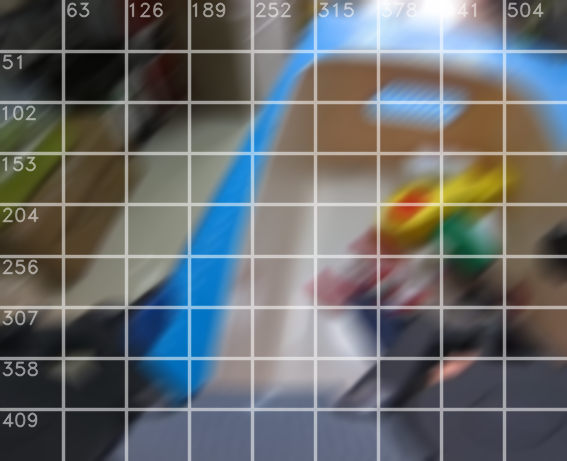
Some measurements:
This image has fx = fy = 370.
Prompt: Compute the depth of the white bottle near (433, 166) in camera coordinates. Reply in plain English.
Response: Depth: 11.5in.

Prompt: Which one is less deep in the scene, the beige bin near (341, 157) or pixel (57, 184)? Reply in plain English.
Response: Should be the beige bin near (341, 157).

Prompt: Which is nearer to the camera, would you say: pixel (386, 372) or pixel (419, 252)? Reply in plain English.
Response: Pixel (386, 372) sits closer.

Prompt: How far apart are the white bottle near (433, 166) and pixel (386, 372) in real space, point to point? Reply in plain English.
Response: roughly 10.3in

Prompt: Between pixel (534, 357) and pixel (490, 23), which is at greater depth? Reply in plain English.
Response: That would be pixel (490, 23).

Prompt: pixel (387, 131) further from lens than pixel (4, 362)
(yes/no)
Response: Yes.

